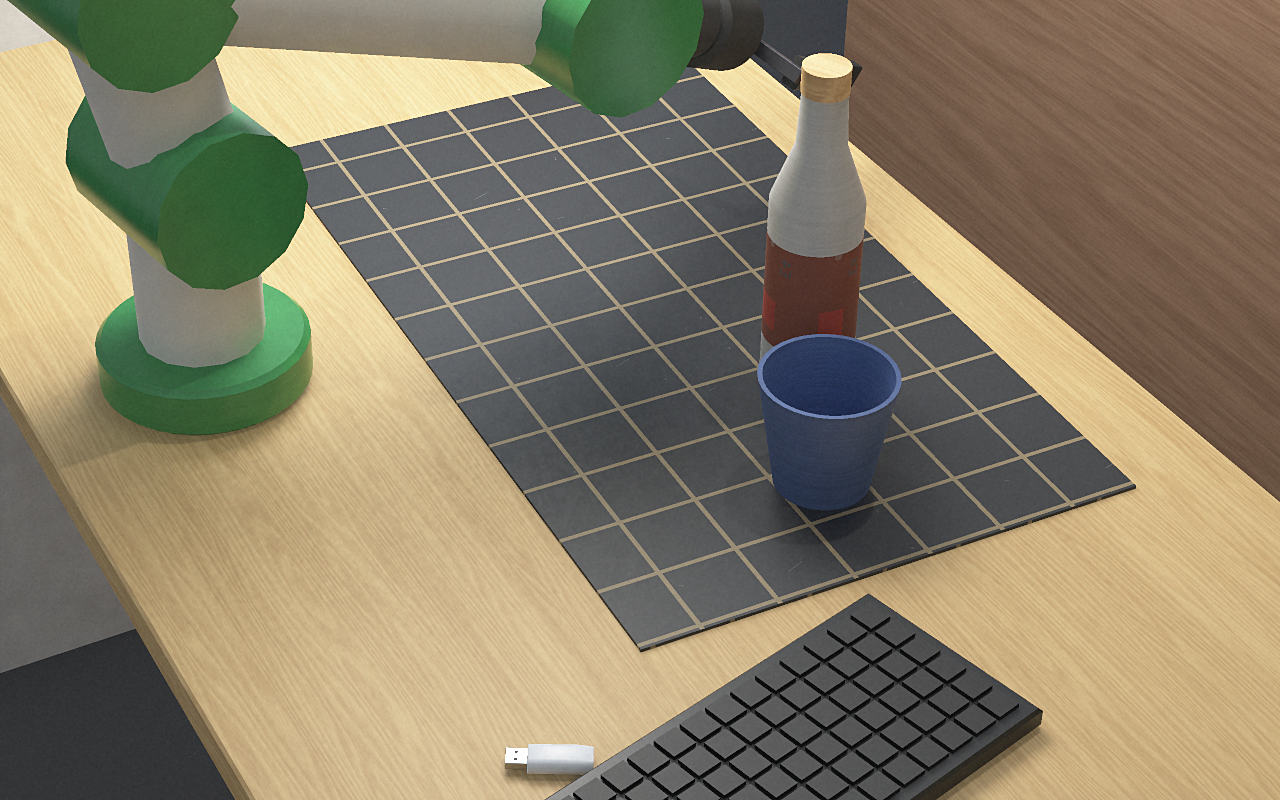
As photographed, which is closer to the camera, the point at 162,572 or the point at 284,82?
the point at 162,572

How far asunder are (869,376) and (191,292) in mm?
417

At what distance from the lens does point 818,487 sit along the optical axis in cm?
149.5

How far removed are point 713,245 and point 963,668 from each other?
464mm

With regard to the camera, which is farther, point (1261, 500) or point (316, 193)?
point (316, 193)

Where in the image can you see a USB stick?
(551,759)

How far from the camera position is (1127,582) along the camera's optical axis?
146.4 cm

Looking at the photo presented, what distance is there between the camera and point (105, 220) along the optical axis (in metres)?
1.760

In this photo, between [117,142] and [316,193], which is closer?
[117,142]

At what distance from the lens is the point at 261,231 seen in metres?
1.509

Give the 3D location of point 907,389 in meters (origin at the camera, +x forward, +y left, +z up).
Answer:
(1.610, -0.172, 0.007)

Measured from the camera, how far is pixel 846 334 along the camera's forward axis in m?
1.570

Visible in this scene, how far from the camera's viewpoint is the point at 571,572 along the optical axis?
1463mm

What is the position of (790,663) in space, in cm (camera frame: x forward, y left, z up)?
(137.8, -8.3, -14.5)

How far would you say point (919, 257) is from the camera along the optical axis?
1.740 meters

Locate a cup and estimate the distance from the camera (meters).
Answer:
(824,444), 1.468 meters

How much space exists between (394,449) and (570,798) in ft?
1.102

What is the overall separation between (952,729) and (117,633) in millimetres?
1190

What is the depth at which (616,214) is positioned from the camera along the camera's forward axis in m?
1.773
